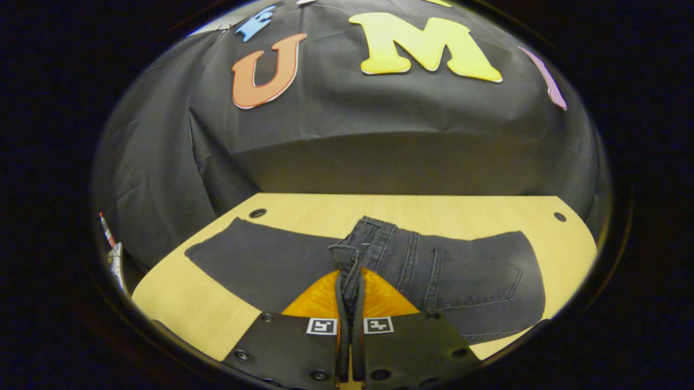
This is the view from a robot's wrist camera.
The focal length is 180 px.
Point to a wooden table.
(444,208)
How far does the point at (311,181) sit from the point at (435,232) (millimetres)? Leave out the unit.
355
